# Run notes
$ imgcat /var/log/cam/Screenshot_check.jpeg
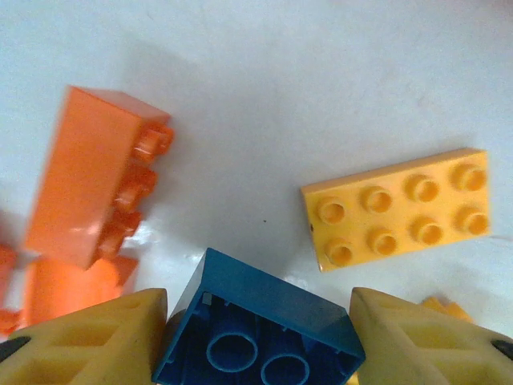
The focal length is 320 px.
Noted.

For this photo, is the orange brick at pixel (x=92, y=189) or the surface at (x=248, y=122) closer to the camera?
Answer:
orange brick at pixel (x=92, y=189)
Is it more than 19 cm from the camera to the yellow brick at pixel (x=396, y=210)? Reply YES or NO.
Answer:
NO
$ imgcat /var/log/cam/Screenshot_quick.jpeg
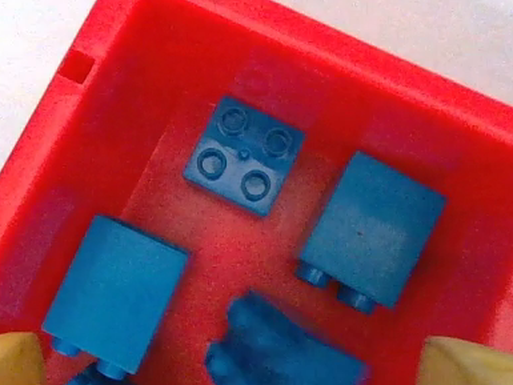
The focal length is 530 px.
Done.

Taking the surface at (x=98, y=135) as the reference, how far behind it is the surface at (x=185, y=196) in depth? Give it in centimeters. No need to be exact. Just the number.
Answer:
5
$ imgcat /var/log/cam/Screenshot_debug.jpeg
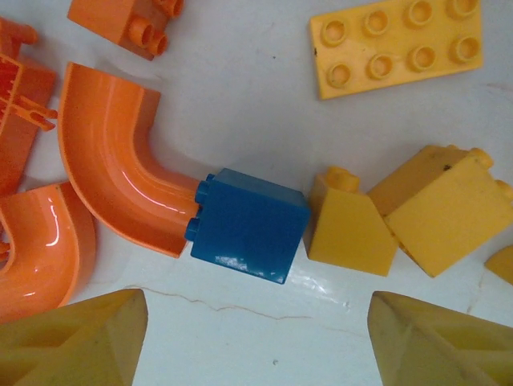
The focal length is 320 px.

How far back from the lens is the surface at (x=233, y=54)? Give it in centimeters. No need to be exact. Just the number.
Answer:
13
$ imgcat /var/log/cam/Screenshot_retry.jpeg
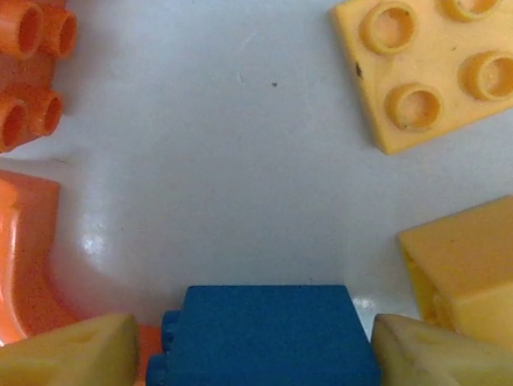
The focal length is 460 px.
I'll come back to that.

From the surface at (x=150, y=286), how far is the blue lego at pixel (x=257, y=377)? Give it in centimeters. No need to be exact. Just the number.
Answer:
4
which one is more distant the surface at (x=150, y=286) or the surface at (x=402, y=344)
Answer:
surface at (x=150, y=286)
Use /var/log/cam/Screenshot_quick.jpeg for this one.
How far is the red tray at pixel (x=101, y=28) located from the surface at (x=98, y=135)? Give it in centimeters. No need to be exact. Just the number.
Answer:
3
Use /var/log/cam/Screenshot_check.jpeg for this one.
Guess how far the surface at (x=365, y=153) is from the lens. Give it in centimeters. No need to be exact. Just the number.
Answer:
11
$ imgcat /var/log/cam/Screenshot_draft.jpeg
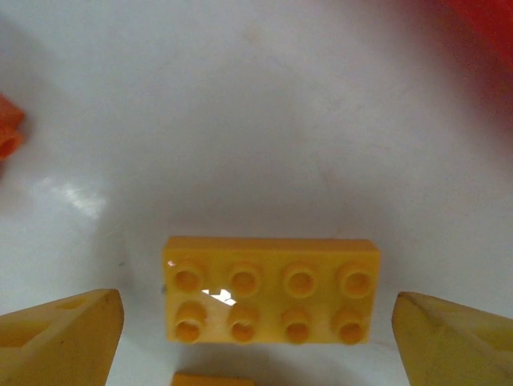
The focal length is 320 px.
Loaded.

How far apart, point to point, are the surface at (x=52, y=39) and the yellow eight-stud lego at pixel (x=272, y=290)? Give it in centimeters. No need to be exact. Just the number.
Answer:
9
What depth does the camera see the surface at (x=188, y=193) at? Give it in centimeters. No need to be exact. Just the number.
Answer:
9
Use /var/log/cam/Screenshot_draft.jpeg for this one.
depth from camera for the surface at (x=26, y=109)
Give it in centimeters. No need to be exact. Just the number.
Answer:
9
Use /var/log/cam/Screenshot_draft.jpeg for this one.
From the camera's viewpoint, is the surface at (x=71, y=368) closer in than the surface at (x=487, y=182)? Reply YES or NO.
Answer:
YES
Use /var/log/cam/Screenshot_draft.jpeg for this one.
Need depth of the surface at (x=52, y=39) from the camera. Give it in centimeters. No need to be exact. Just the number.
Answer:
8
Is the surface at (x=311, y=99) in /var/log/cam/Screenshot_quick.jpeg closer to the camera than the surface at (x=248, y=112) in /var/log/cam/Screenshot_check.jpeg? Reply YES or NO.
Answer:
NO
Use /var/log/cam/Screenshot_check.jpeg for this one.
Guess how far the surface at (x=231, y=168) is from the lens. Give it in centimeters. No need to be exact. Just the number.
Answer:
11
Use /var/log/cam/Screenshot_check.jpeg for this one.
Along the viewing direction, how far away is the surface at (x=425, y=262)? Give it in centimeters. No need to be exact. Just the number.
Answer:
13
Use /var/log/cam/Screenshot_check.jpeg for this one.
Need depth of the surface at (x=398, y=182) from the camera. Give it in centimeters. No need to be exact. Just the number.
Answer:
11
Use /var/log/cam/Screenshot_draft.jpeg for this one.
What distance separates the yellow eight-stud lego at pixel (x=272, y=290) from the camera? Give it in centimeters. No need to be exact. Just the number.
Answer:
9
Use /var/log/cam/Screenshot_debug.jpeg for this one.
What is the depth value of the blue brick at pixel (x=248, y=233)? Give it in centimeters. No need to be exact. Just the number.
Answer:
12
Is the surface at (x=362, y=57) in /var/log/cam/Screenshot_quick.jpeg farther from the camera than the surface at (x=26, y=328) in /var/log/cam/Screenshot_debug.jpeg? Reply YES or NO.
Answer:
YES
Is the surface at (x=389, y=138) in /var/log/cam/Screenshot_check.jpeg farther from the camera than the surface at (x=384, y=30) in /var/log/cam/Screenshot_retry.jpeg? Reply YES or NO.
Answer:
YES
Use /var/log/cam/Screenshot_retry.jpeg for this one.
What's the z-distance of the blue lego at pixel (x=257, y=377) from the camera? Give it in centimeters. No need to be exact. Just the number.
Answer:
8
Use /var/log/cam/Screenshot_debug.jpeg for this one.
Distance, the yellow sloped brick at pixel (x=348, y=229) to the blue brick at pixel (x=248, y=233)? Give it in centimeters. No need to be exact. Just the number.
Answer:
4
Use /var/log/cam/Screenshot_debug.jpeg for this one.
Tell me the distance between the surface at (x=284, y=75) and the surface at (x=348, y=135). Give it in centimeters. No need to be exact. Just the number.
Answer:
4
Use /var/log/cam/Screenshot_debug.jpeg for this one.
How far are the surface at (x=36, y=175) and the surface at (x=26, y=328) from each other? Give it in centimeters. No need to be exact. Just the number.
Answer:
10
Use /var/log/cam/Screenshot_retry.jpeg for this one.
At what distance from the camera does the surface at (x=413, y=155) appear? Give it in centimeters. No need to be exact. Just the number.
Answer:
10
